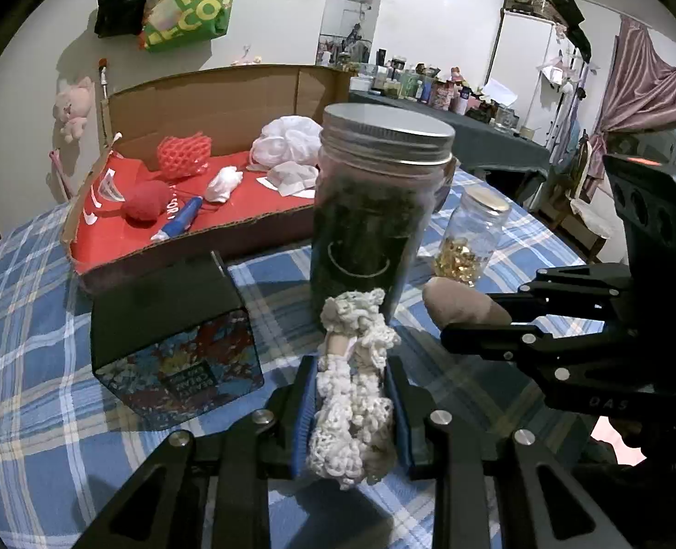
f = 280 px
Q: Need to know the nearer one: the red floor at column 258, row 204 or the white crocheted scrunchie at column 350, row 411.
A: white crocheted scrunchie
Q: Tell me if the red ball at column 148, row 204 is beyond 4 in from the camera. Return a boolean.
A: True
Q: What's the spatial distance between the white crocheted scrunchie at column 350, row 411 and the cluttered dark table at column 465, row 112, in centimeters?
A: 163.4
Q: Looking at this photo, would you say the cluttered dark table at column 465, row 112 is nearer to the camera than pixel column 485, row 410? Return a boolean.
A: False
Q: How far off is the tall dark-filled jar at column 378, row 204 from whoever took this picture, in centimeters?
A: 10.8
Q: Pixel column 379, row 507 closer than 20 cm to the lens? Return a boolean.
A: True
